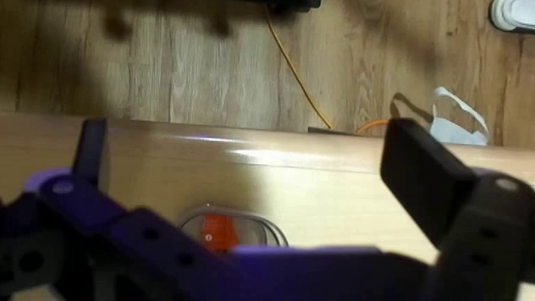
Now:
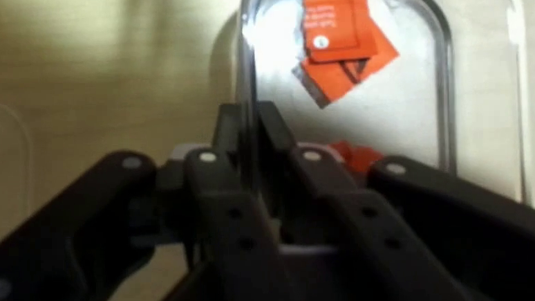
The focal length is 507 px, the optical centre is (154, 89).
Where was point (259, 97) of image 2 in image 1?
hidden
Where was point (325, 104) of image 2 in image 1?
hidden
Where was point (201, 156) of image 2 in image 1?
on the gripper
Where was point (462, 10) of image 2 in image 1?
[286, 229]
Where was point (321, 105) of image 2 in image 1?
hidden
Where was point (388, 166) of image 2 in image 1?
on the gripper
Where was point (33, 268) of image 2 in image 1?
on the gripper
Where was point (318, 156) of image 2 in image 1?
on the gripper
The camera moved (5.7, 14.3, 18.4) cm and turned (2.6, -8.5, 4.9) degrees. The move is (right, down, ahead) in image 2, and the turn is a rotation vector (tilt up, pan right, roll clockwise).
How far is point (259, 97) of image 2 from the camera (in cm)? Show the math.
Match in image 1: hidden, so can't triangulate
Depth by eye: about 19.2 cm
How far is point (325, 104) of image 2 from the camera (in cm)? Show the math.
Match in image 1: hidden, so can't triangulate
Depth by eye: about 18.8 cm
